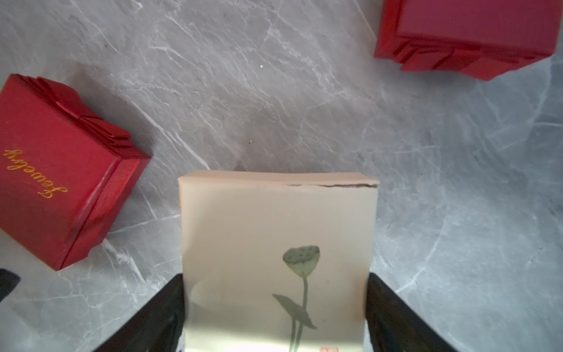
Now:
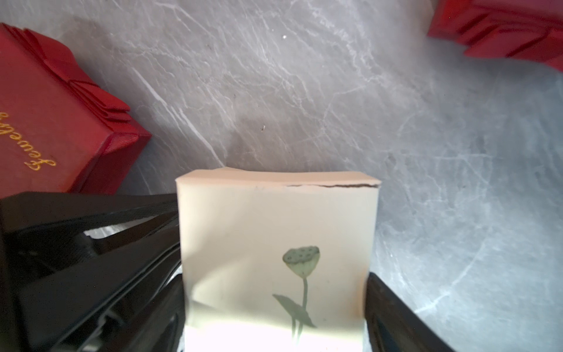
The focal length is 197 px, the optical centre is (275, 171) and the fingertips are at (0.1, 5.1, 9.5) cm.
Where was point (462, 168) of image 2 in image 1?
[417, 158]
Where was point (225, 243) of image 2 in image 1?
[226, 243]
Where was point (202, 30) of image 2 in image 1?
[191, 66]
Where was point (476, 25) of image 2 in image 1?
[403, 49]
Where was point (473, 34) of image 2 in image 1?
[403, 55]
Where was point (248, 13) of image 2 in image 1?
[230, 49]
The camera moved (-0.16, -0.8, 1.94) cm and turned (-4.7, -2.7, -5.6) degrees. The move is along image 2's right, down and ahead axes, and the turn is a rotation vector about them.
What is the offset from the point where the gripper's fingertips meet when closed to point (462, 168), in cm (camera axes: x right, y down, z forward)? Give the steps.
Match in image 1: (417, 158)
Lens distortion: small
With the camera's turn undone = (417, 158) rotated by (4.7, 2.7, 5.6) degrees = (434, 156)
Parallax in x = 434 - 462 = -28 px
Pixels from centre = 434 - 275 = 159 px
Depth = (focal length * move right - pixels from centre * move ahead) / parallax = (197 * (-0.16) - 159 * 1.94) / (-28) = (-31.52 - 308.46) / (-28) = -339.98 / (-28) = 12.1 cm
Right of the camera = (x - centre x) * depth / focal length = (462 - 275) * 12.1 / 197 = 11.5 cm
Down from the camera = (y - centre y) * depth / focal length = (168 - 171) * 12.1 / 197 = -0.2 cm
Offset = (right, down, depth) - fingertips = (11.5, -0.2, 12.1) - (0.1, 5.1, 9.5) = (11.4, -5.3, 2.6) cm
Would closing now pinch that exact spot? no
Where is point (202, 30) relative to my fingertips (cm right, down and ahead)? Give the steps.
Match in image 1: (191, 66)
Lens distortion: small
With the camera's turn undone = (191, 66) rotated by (4.7, 2.7, 5.6) degrees = (210, 39)
Parallax in y = 39 - 30 = 9 px, too small to triangulate
Depth by eye ≈ 12.6 cm
Right of the camera ≈ -4.7 cm
Down from the camera ≈ -8.4 cm
Offset = (right, down, depth) - fingertips = (-4.7, -8.4, 12.6) - (0.1, 5.1, 9.5) = (-4.8, -13.5, 3.1) cm
Would closing now pinch that exact spot? no
